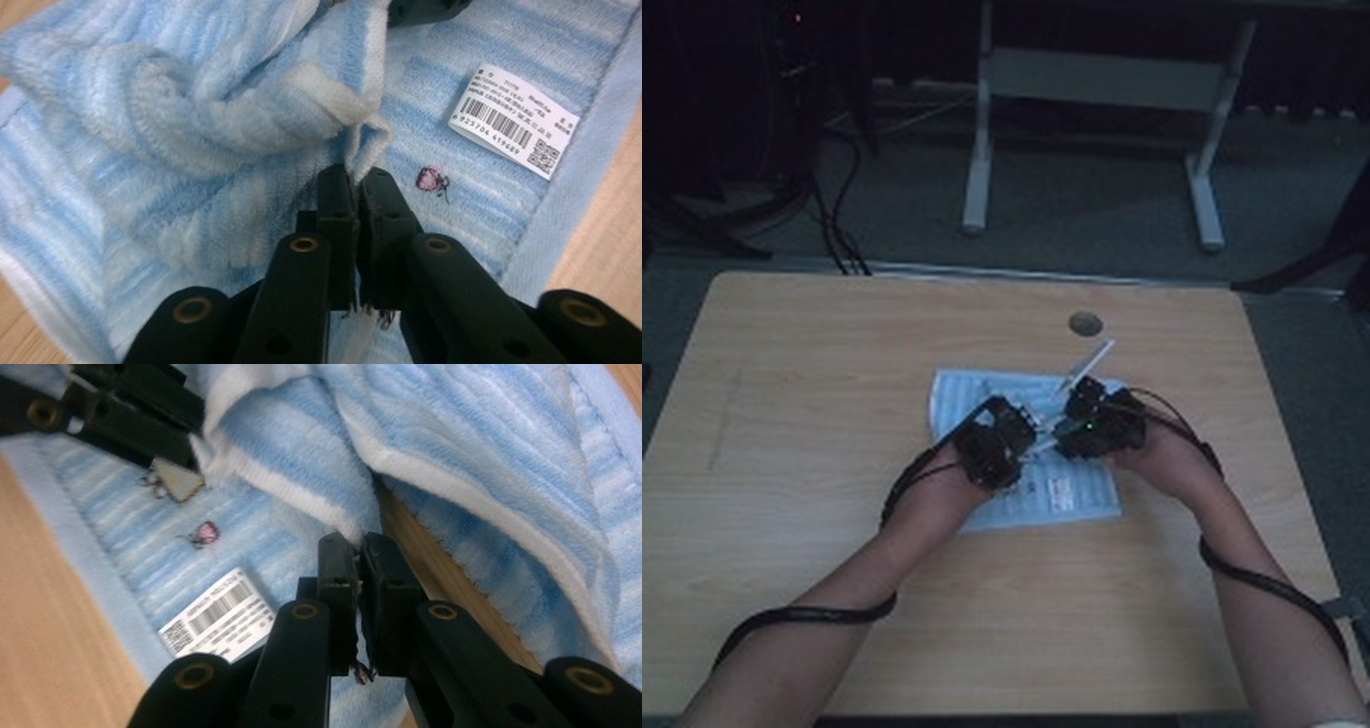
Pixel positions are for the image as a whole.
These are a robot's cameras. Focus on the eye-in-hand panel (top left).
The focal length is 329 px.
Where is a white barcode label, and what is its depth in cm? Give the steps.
Position in the image: (517, 123)
Endpoints: (464, 92), (567, 146)
Apparent size = √((567 − 464)² + (146 − 92)²) = 116 px
Actual size ≈ 4.2 cm
Distance = focal length × actual size ÷ apparent size = 329 × 4.2 ÷ 116 = 11.9 cm
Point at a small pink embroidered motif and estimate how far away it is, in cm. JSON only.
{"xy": [428, 181], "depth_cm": 11.9}
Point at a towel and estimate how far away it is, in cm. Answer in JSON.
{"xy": [173, 99], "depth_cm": 9.3}
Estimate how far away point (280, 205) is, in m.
0.100
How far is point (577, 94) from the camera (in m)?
0.120
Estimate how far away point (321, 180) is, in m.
0.095
